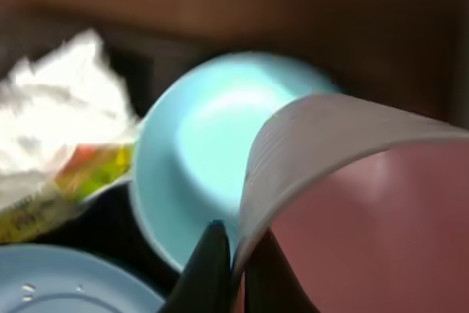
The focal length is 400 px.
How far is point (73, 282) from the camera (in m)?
0.242
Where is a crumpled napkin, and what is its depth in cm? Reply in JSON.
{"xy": [37, 127], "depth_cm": 22.5}
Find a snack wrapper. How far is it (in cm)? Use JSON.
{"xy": [25, 212], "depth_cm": 23.8}
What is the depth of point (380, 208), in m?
0.135
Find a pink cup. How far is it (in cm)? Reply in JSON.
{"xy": [417, 219], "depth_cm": 12.5}
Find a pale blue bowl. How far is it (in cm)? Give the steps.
Position in the image: (202, 150)
Edge pixels: (150, 245), (272, 56)
Span in pixels = √((272 − 150)² + (245 − 56)²) = 225 px
Real span ≈ 11.6 cm
Distance = focal length × real span ÷ span in pixels = 400 × 11.6 ÷ 225 = 20.6 cm
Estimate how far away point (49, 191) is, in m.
0.236
